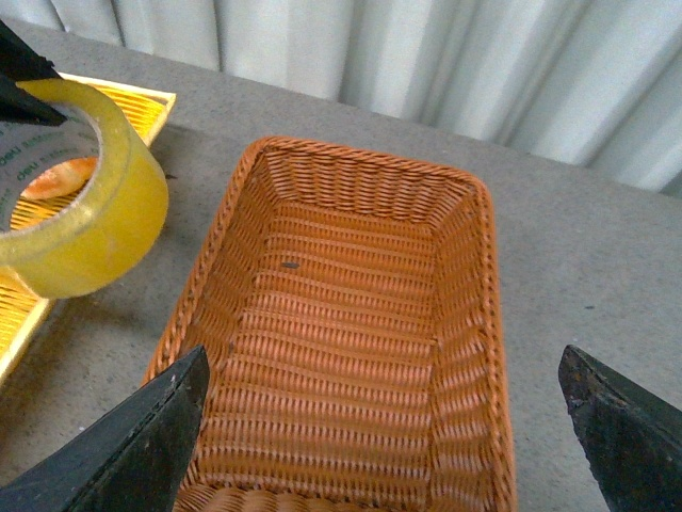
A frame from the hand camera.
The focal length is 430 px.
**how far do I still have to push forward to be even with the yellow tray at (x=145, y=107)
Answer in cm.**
38.9

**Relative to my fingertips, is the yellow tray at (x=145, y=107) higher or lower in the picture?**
higher

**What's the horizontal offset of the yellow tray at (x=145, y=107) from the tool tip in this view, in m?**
0.216 left

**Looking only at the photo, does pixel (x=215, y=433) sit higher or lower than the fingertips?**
lower

